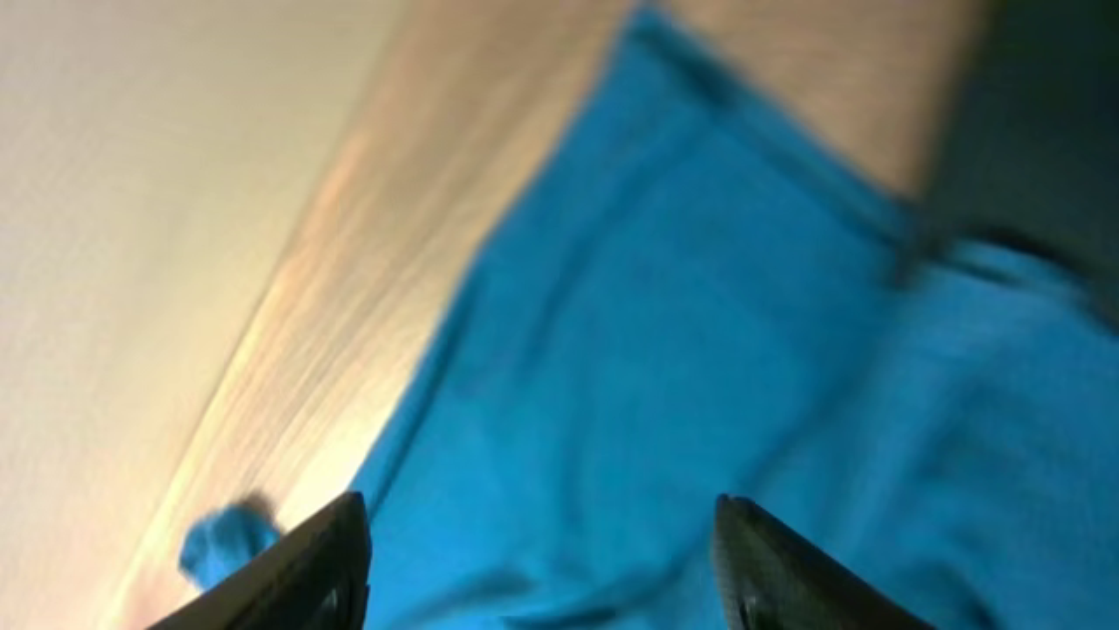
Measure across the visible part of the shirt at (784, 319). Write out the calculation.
Real span ~ 30.5 cm
Edges: (446, 319), (1091, 319)
Apparent span = 1091 - 446 = 645 px
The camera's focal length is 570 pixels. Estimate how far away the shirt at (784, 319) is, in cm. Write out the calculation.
Depth = focal length * real span / apparent span = 570 * 30.5 / 645 = 27.0 cm
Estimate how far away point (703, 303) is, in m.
0.27
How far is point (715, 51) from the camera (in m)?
0.27
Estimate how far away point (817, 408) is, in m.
0.25
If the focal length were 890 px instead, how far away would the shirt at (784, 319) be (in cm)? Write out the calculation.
Depth = focal length * real span / apparent span = 890 * 30.5 / 645 = 42.1 cm
